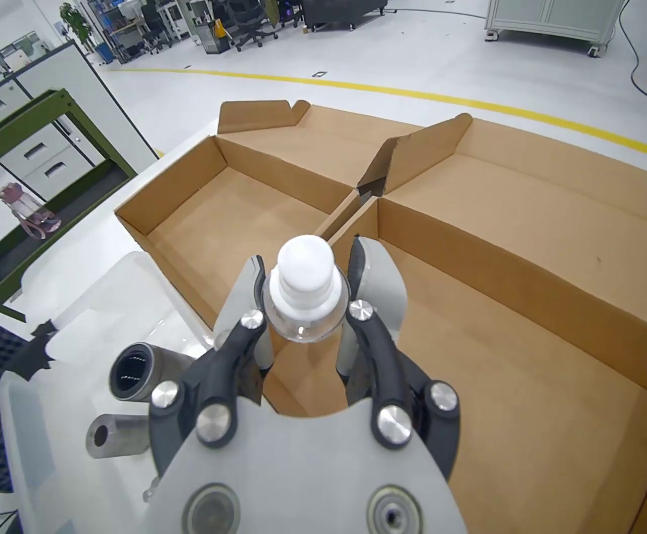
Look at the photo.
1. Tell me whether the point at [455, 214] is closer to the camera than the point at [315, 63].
yep
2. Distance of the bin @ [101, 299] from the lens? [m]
roughly 0.25 metres
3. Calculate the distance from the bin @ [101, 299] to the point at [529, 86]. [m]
roughly 2.39 metres
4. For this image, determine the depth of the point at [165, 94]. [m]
roughly 2.84 metres
